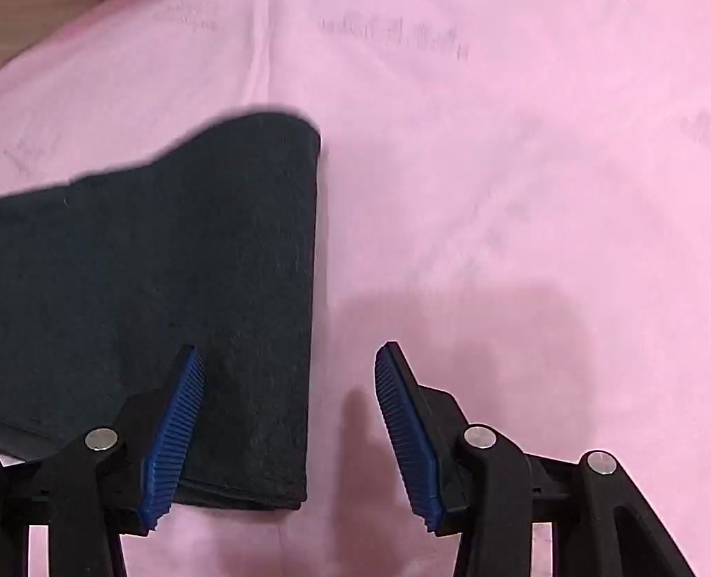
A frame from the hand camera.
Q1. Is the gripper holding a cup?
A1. No, there is no cup in the gripper.

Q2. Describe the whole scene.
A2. A folded piece of dark fabric lies on a pink cloth with faint markings. Two black gripper fingers with ridged blue pads reach in from the bottom, one over the dark fabric and the other over the pink cloth. A bit of brown surface shows in the top left corner.

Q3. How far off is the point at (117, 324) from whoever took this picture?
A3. approx. 146 millimetres

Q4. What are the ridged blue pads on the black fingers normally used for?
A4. Gripping objects without slipping

